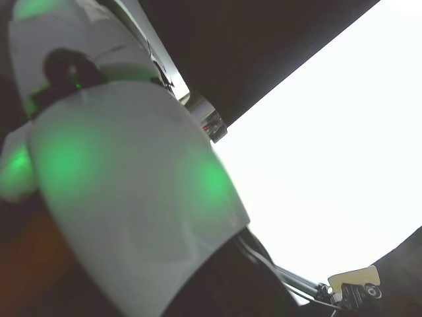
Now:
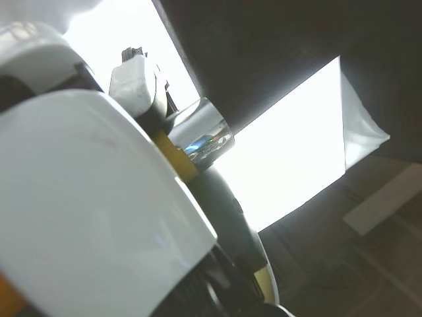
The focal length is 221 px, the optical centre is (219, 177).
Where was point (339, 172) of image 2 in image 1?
out of view
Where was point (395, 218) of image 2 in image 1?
out of view
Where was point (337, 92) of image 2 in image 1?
out of view
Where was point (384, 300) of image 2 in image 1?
out of view
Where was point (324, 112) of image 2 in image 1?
out of view
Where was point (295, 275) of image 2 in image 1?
out of view
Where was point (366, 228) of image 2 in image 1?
out of view
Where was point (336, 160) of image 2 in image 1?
out of view
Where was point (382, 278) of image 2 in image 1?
out of view
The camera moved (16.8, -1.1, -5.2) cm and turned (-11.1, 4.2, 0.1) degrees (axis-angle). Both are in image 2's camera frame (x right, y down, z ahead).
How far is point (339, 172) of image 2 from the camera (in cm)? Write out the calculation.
Same point in image 1: out of view, so can't triangulate
Depth by eye ≈ 64.9 cm
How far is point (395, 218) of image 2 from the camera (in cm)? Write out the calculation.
Same point in image 1: out of view, so can't triangulate
Depth by eye ≈ 169.0 cm
